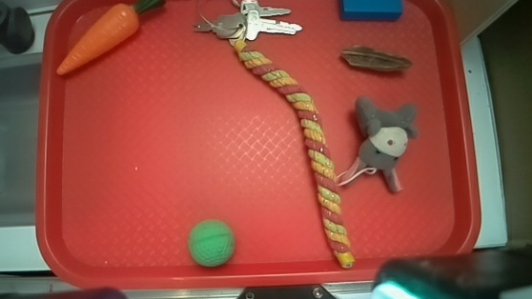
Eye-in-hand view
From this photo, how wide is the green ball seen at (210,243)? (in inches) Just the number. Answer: 1.5
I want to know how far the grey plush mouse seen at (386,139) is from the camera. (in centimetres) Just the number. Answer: 25.6
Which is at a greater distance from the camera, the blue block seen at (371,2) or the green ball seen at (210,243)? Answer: blue block
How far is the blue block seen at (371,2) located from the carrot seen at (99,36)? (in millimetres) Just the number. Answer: 258
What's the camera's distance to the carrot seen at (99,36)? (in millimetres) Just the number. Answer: 278
